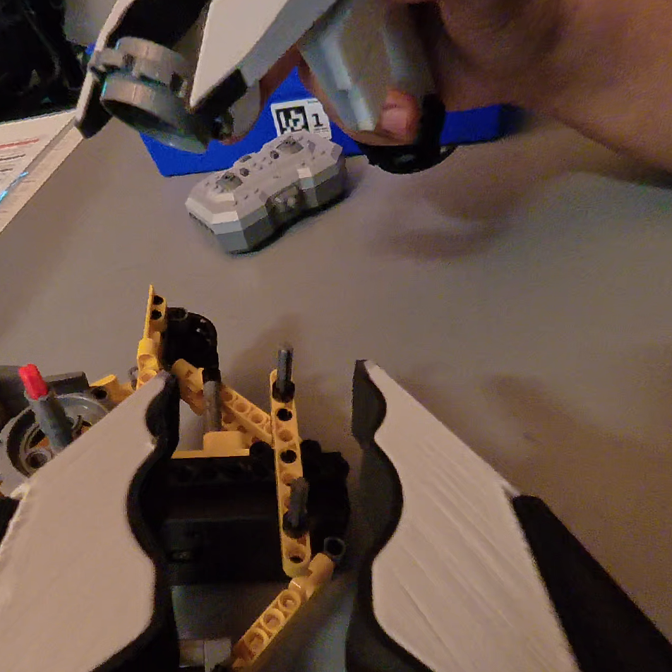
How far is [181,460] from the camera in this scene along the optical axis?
176 millimetres

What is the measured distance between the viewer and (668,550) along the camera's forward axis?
0.674ft

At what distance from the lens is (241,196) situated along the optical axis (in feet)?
1.237

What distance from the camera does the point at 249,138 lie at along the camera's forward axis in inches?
18.07

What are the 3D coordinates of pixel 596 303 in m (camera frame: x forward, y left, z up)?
(0.302, -0.123, 0.011)

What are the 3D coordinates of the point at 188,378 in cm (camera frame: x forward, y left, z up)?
(21.8, 5.9, -1.8)

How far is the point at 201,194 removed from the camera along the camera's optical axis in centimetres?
39.0

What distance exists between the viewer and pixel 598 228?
13.53 inches

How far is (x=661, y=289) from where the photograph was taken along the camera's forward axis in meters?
0.301

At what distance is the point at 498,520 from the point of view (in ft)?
0.291

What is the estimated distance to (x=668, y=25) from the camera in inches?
11.23

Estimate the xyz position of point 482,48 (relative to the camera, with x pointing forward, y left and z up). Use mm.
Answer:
(257, -54, 108)
